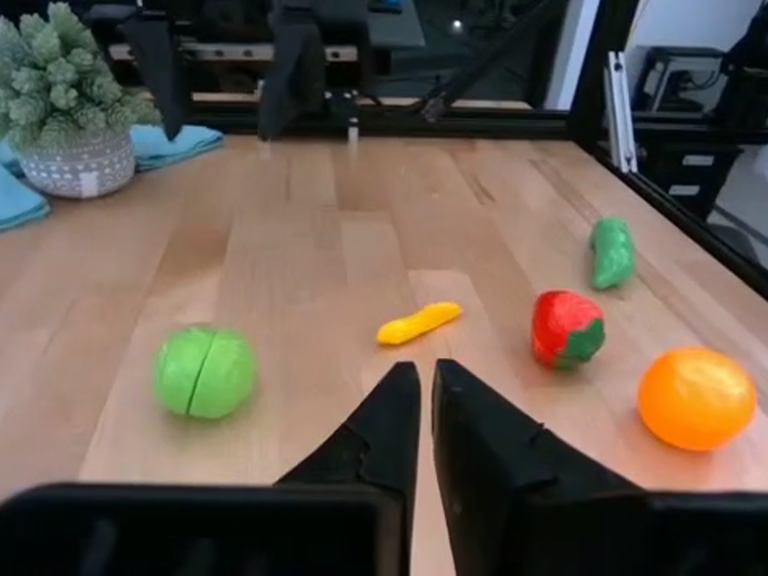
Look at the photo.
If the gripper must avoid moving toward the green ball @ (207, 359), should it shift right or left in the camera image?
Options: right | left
right
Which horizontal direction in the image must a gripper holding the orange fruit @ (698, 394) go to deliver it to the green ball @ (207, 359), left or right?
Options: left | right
left
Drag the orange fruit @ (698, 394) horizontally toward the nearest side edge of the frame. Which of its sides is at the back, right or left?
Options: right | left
left
